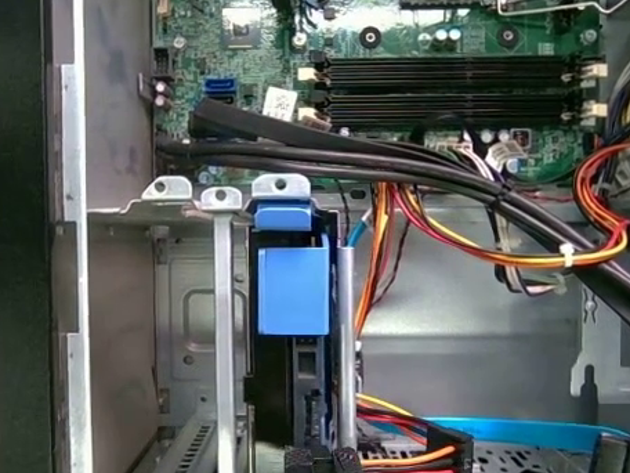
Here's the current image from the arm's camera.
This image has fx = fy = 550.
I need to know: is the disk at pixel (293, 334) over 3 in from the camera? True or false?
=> True
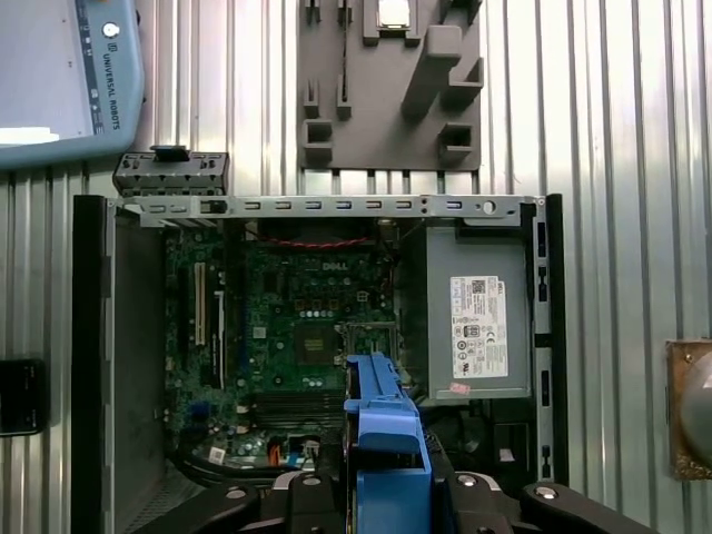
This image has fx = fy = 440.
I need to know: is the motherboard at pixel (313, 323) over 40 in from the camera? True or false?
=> False
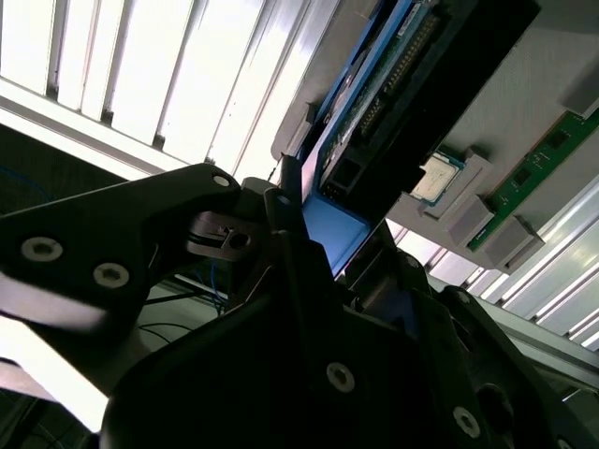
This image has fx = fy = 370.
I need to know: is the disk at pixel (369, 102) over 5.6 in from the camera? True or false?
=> False
